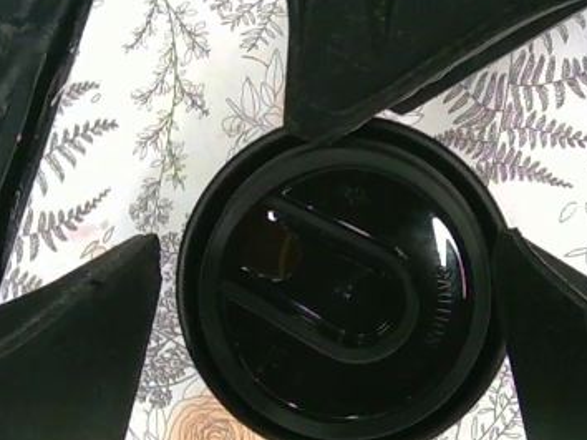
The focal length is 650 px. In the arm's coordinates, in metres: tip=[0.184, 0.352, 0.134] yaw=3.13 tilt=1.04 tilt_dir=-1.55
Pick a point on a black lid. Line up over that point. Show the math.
Black lid: at (337, 308)
Going straight down, the gripper lands at: (328, 251)
Error right in the image: about 0.002 m
Error up in the image: about -0.013 m
Image right, in the arm's axes = (cos(yaw), sin(yaw)) = (cos(3.13), sin(3.13)) = (-1.000, 0.012)
Image up, in the arm's axes = (-sin(yaw), cos(yaw)) = (-0.012, -1.000)
Move = error right * image right + error up * image up = 0.002 * (-1.000, 0.012) + (-0.013) * (-0.012, -1.000) = (-0.002, 0.013) m
Target = tip + move = (0.184, 0.352) + (-0.002, 0.013) = (0.182, 0.365) m
Distance to move = sqrt((-0.002)^2 + 0.013^2) = 0.013 m
Already lined up (within 0.02 m)? 0.013 < 0.02, so yes
